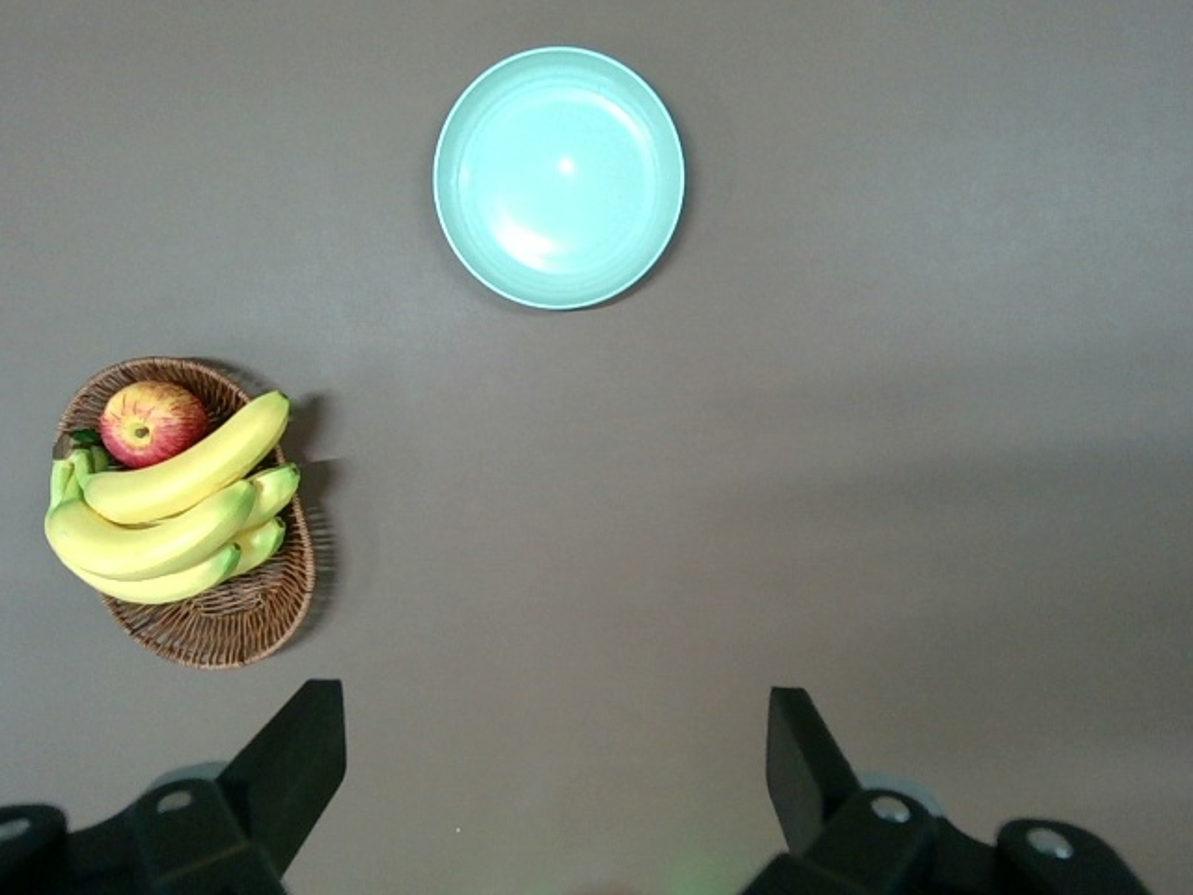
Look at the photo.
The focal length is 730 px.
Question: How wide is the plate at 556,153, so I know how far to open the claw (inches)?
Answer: roughly 7.8 inches

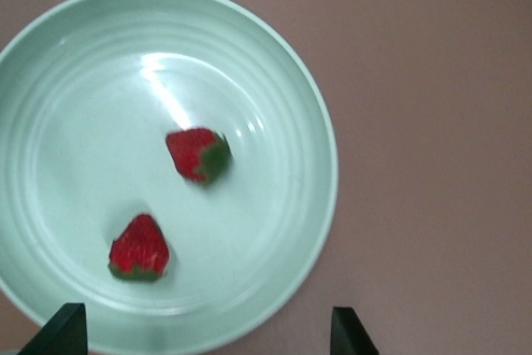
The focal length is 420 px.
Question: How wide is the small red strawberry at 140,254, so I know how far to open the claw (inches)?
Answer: roughly 1.2 inches

